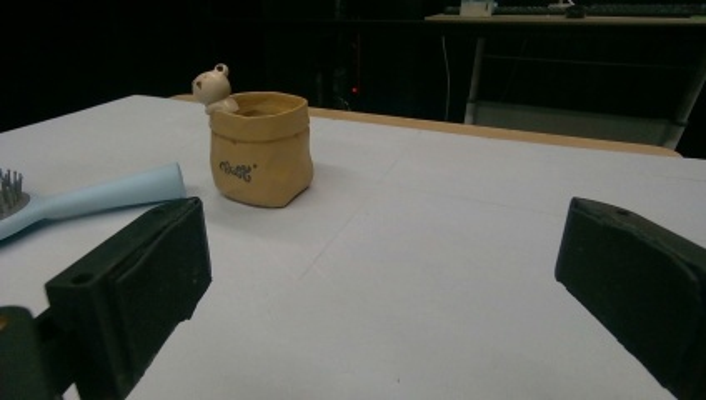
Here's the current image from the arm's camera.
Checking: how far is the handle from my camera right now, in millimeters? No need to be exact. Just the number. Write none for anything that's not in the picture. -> 285
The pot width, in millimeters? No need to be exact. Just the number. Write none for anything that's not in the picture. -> 77
